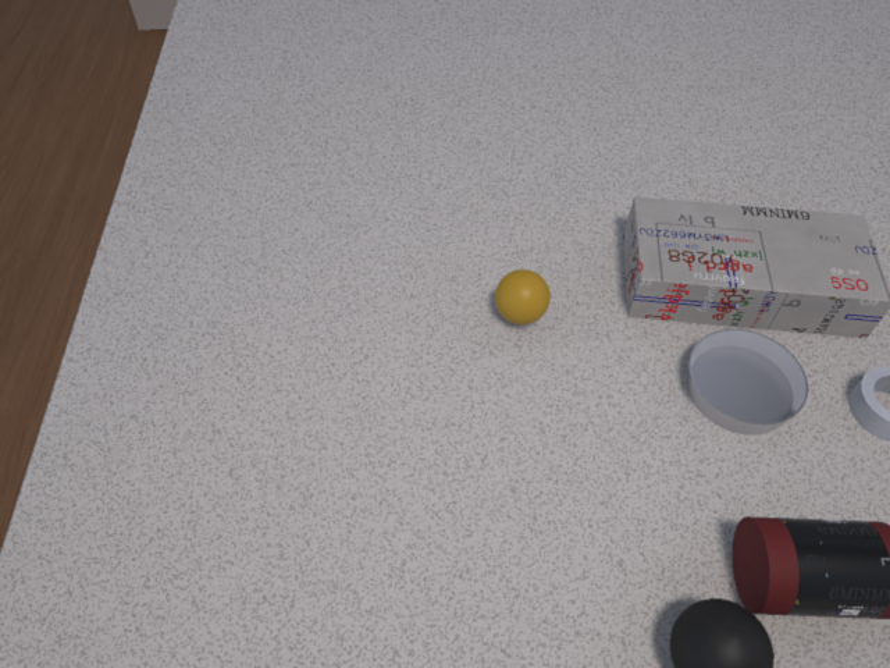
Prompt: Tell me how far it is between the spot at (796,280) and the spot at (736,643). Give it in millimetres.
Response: 265

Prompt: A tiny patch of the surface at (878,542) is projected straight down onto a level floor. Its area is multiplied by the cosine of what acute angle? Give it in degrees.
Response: 12

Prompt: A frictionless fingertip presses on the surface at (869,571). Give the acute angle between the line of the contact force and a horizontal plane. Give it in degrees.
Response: 66

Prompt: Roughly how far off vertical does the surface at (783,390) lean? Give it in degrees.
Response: 89

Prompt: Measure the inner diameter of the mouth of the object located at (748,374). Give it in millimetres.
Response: 75

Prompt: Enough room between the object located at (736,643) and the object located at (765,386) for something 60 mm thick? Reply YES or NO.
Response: YES

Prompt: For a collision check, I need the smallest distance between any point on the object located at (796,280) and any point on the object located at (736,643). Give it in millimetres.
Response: 213

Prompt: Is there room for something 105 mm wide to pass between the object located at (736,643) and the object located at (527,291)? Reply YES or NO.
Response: YES

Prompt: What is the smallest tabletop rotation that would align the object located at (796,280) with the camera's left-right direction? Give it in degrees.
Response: 6

